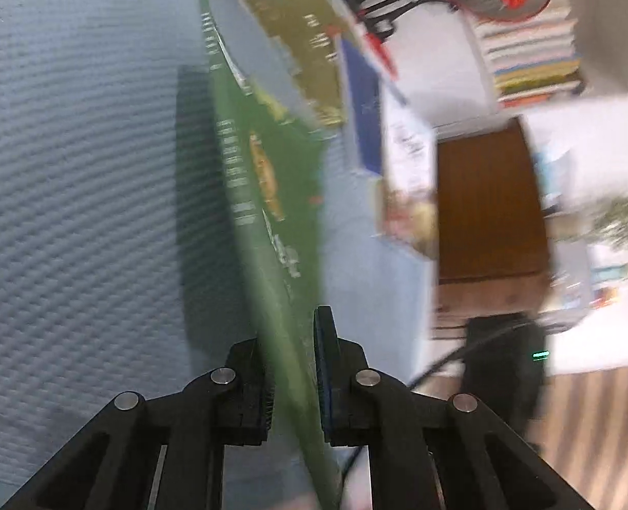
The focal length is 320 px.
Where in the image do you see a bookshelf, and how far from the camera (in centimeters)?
(535, 45), 42.7 centimeters

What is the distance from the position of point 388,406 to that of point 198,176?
0.451 ft

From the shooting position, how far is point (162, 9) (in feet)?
0.414

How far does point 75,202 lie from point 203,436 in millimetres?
103

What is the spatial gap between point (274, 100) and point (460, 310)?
804mm

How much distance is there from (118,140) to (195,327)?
97mm

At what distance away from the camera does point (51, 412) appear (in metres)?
0.081

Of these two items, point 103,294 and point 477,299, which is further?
point 477,299

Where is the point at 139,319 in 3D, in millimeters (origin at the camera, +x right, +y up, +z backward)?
(-76, -30, -122)

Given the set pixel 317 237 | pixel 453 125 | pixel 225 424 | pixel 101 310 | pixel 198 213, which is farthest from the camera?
pixel 453 125

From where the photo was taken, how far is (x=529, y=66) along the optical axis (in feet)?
1.585

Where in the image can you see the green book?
(268, 179)

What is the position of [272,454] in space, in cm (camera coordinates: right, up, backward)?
(-2.5, -13.3, -17.9)

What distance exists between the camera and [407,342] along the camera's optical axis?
38.0cm

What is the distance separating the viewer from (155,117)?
0.131 meters

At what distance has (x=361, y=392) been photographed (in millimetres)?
80

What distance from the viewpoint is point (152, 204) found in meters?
0.131

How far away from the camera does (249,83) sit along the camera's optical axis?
182 mm

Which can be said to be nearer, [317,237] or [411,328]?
[317,237]
